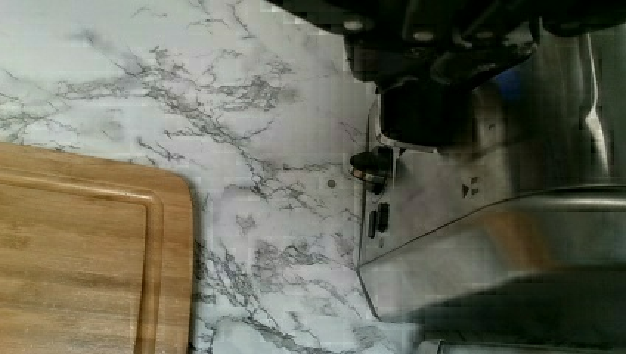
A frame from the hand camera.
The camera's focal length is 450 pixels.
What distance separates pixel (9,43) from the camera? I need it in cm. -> Around 29.7 centimetres.
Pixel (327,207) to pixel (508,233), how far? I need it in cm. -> 16.3 centimetres or so.
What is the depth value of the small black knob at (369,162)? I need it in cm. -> Approximately 25.8 centimetres.
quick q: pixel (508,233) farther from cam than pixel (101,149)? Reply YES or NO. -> NO
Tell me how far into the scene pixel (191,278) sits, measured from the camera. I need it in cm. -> Maybe 25.2 centimetres.
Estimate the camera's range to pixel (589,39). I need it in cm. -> Roughly 15.2 centimetres from the viewpoint.
